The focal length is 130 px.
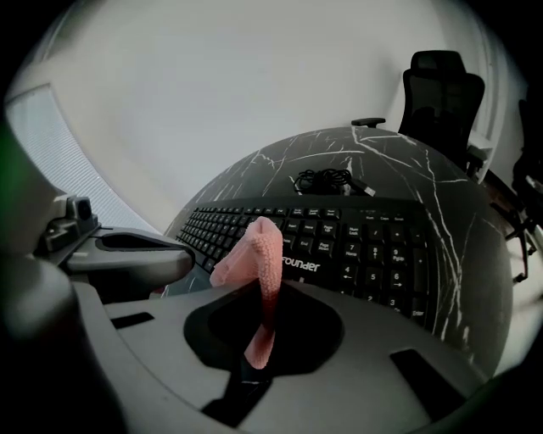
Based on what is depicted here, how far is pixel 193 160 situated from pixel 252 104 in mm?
521

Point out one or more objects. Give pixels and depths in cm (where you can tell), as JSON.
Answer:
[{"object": "keyboard", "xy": [339, 241], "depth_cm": 10.6}, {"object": "cloth", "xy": [259, 271]}]

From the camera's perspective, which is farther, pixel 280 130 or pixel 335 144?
pixel 280 130

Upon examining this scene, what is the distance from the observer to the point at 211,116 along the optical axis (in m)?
0.587

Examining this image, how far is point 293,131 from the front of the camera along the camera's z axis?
0.673 metres

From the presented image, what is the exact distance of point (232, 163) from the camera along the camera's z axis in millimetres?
790

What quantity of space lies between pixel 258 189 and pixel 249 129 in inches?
23.39

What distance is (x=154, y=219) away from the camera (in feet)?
2.810

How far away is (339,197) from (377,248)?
0.071 m

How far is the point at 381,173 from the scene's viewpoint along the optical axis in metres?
0.156

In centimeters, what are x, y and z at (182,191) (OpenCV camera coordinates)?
(-73.1, -19.4, 90.8)

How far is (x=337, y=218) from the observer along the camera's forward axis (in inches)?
4.73

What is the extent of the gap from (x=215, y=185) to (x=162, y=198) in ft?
2.976

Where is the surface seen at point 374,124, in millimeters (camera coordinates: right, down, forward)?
(568, -513, 509)

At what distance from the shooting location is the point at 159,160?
71.7 centimetres

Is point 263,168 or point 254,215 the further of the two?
point 263,168

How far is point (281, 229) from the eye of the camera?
14.6 cm

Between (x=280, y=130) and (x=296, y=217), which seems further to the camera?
(x=280, y=130)
